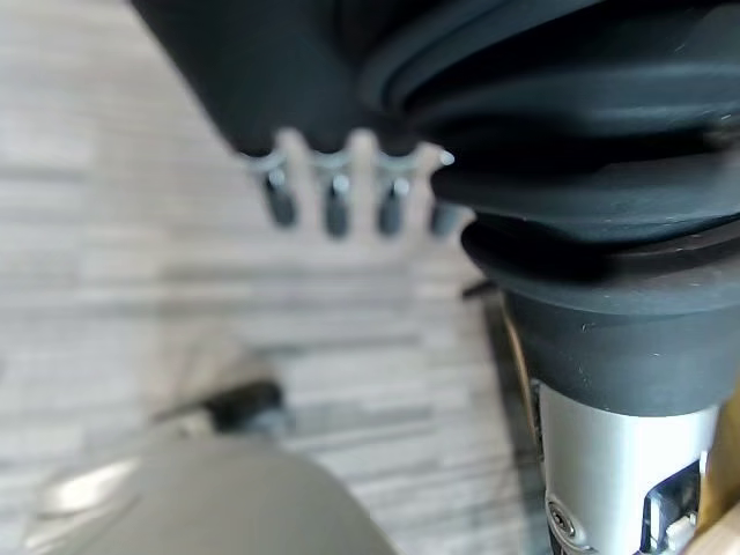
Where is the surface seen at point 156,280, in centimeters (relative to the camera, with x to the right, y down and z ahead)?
(-33.0, -2.7, 54.1)

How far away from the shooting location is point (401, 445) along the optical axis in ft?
1.901

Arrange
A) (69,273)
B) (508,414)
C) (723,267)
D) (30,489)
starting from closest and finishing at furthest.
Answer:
(723,267)
(30,489)
(69,273)
(508,414)

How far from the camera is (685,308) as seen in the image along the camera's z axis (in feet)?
0.233

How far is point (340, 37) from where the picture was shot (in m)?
0.079

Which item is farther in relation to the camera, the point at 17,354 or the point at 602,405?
the point at 17,354

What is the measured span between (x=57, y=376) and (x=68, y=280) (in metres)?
0.134

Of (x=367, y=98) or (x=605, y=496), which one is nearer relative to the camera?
(x=367, y=98)

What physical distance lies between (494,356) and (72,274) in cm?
68.0

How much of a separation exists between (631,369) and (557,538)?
9.7 centimetres

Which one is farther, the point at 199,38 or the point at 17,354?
the point at 17,354

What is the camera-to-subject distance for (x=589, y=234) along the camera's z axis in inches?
3.00

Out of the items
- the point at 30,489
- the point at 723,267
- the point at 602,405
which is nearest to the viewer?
the point at 723,267

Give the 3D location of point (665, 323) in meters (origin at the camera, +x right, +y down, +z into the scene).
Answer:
(0.063, 0.005, 0.080)

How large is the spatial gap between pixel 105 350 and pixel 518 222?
0.588m

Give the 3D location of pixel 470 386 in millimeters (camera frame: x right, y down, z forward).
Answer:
(162, 156, 638)

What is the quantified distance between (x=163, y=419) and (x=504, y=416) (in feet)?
1.768

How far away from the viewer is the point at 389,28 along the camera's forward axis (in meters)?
0.069

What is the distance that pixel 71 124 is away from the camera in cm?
57.4

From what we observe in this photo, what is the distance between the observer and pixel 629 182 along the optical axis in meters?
0.062

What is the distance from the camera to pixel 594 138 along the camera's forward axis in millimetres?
66

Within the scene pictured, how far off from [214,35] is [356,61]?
3.3cm

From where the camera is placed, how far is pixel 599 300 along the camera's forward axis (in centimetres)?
7.4
